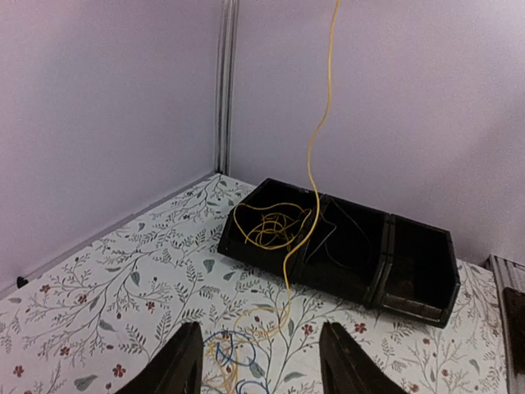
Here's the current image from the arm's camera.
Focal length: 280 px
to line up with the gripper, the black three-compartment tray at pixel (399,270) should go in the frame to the left.
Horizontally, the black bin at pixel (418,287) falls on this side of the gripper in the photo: right
